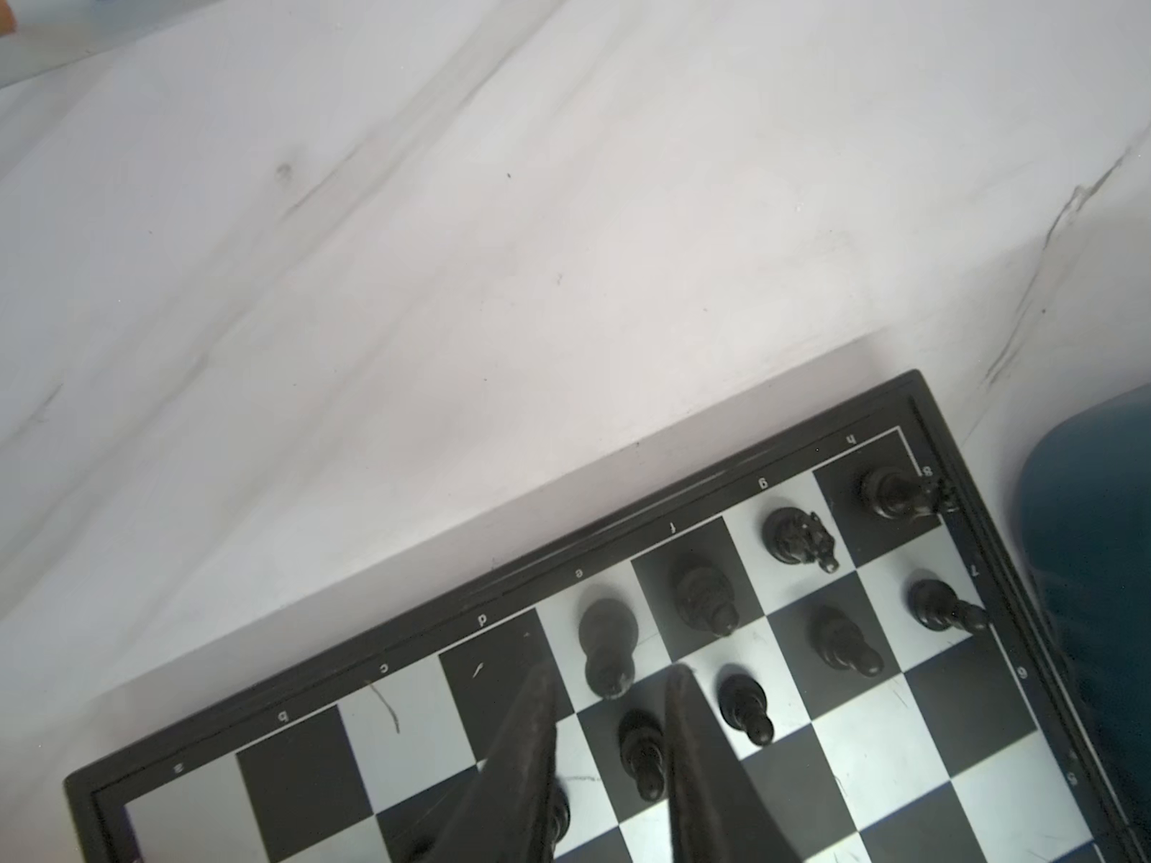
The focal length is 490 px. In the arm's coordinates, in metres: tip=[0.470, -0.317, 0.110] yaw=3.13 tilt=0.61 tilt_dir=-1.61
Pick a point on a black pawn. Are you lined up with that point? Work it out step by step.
Black pawn: pixel (742, 699)
Going straight down, the gripper lands at: (604, 616)
Gap right in the image ~ 0.044 m
Gap up in the image ~ -0.024 m
Image right, in the arm's axes = (cos(yaw), sin(yaw)) = (cos(3.13), sin(3.13)) = (-1.000, 0.012)
Image up, in the arm's axes = (-sin(yaw), cos(yaw)) = (-0.012, -1.000)
Move = gap right * image right + gap up * image up = 0.044 * (-1.000, 0.012) + (-0.024) * (-0.012, -1.000) = (-0.044, 0.025) m
Target = tip + move = (0.470, -0.317) + (-0.044, 0.025) = (0.426, -0.292) m
Length of the move = sqrt((-0.044)**2 + 0.025**2) = 0.051 m
Lined up (within 0.02 m)? 0.051 >= 0.02, so no
